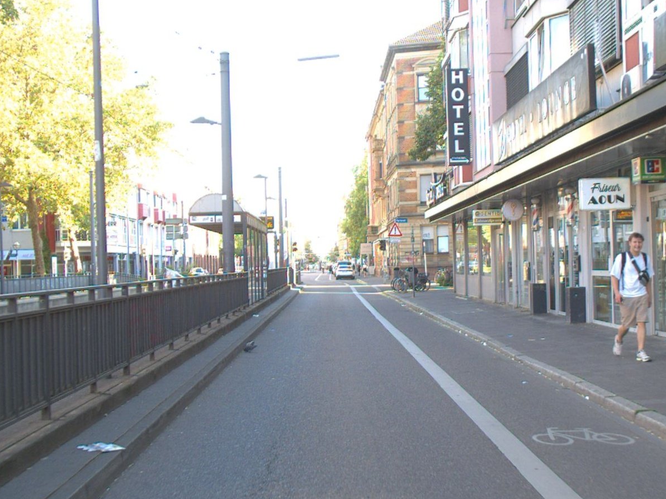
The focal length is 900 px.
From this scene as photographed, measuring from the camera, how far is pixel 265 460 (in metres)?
7.19

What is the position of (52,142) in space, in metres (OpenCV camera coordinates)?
(-17.24, -6.28, 55.71)

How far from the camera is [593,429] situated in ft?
27.0

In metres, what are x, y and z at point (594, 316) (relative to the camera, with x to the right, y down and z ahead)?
(5.52, 1.35, 18.93)

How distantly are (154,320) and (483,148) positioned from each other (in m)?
18.3

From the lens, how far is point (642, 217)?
15774mm

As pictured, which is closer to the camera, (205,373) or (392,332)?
(205,373)

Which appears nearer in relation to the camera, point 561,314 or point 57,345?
point 57,345

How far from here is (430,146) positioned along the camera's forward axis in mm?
54711

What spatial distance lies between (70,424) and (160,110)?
56764 mm

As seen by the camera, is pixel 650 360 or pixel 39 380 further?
pixel 650 360

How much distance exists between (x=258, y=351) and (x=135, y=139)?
46.5m

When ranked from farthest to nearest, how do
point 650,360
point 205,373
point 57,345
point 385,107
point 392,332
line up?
point 385,107 → point 392,332 → point 650,360 → point 205,373 → point 57,345

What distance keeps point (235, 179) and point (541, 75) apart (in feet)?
26.0

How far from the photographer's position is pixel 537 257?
78.2ft

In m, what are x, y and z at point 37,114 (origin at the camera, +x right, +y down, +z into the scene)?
(-18.35, -8.02, 56.43)

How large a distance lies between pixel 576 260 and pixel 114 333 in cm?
1365

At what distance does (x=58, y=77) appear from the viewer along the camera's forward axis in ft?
180

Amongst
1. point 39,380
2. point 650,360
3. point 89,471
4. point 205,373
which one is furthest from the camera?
point 650,360

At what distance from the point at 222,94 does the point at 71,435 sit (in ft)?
54.6

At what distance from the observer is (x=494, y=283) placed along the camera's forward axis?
29.4 meters

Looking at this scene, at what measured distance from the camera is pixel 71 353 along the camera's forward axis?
7670mm

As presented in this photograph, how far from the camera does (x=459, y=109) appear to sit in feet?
96.6
